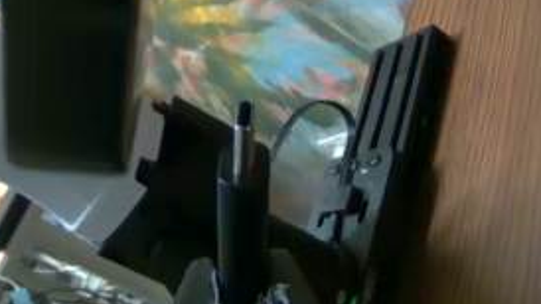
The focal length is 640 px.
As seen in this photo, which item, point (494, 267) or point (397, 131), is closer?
point (494, 267)

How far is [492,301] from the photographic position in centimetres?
33.3

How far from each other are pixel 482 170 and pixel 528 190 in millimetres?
37

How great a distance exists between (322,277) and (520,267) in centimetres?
10.2

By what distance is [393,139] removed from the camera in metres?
0.428

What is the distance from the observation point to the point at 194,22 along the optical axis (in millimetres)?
1267

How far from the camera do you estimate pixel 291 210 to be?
433mm

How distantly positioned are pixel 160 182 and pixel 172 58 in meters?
1.151

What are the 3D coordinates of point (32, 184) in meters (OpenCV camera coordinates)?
(-0.108, 0.015, 0.288)

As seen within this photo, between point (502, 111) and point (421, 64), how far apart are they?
0.075 meters

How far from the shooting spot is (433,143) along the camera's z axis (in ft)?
1.401

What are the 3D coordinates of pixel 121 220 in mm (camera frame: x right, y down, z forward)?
(-69, 31, 298)

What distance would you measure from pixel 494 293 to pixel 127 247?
0.180 meters

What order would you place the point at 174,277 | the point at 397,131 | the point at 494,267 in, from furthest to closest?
1. the point at 397,131
2. the point at 494,267
3. the point at 174,277

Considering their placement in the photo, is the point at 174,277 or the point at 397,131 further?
the point at 397,131

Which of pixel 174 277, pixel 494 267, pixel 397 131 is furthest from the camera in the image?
pixel 397 131

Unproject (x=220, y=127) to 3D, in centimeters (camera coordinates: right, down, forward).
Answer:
(-2.7, -1.4, 34.1)

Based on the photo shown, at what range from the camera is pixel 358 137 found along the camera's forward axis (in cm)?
45.7

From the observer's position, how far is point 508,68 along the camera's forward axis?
402mm

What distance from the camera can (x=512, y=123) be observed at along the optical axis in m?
0.378

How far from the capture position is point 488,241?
352 millimetres

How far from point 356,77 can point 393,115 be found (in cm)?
80.7
